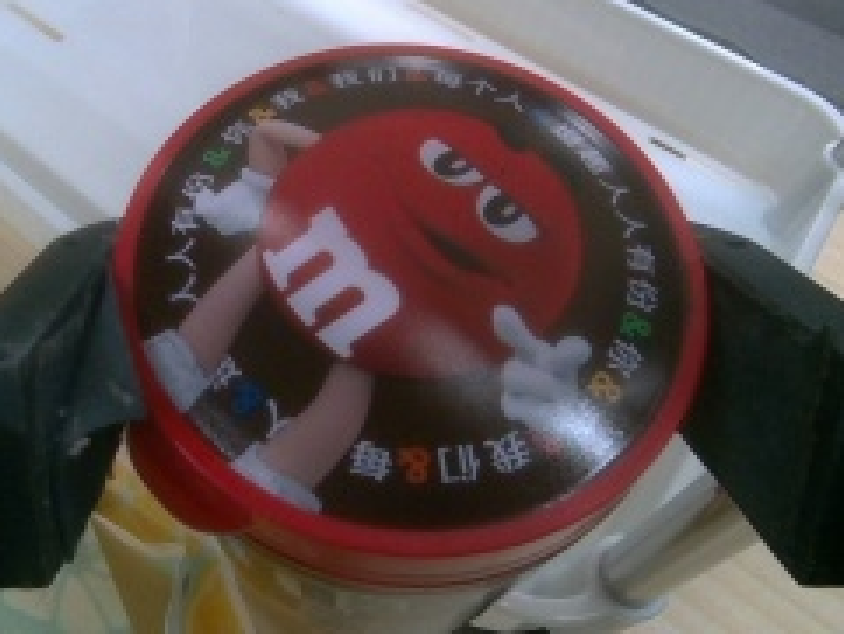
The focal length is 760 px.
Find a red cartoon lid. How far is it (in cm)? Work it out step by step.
Location: (411, 267)
Edges: (127, 317), (705, 317)
Size in pixels = 705 - 127 = 578 px
Actual size ≈ 6.0 cm
Distance from the camera = focal length * actual size / size in pixels = 760 * 6.0 / 578 = 7.9 cm
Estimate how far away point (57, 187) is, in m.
0.254
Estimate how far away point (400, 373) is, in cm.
7.5
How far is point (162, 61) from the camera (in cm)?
29.1
